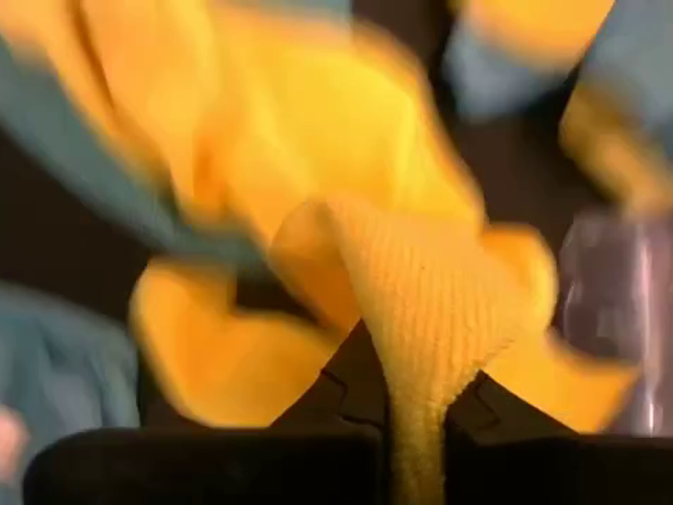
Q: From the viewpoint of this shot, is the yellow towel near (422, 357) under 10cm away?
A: yes
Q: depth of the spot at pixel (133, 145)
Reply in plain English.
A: Roughly 19.0cm from the viewpoint.
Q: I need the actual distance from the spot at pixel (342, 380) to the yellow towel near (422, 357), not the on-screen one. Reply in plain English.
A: Best guess: 1.6cm.
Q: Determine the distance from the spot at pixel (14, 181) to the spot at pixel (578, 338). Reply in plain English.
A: Estimated: 33.6cm.
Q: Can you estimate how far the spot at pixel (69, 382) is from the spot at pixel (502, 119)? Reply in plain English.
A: I'd say 28.7cm.
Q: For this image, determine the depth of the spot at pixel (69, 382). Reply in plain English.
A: It's roughly 19.4cm from the lens.
